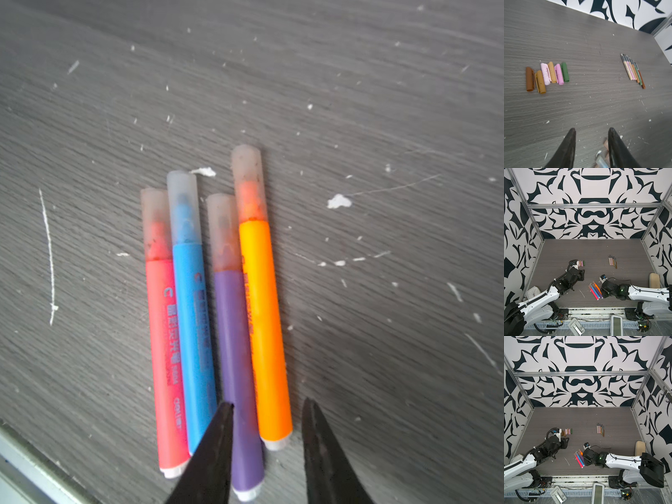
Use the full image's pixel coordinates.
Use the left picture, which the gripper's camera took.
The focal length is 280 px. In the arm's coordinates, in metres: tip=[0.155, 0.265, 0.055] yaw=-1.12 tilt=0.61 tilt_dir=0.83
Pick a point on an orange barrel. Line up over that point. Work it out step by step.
Orange barrel: at (263, 332)
Spot straight below the gripper: (289, 378)
Error right in the image ≈ -0.011 m
Error up in the image ≈ 0.020 m
Image right, in the arm's axes = (cos(yaw), sin(yaw)) = (cos(-1.12), sin(-1.12)) = (0.436, -0.900)
Image up, in the arm's axes = (-sin(yaw), cos(yaw)) = (0.900, 0.436)
Move = error right × image right + error up × image up = -0.011 × (0.436, -0.900) + 0.020 × (0.900, 0.436) = (0.013, 0.019) m
Target = tip + move = (0.155, 0.265) + (0.013, 0.019) = (0.168, 0.284) m
Distance to move = √(0.013² + 0.019²) = 0.023 m
Lined up before the move (within 0.02 m)? 0.023 ≥ 0.02, so no
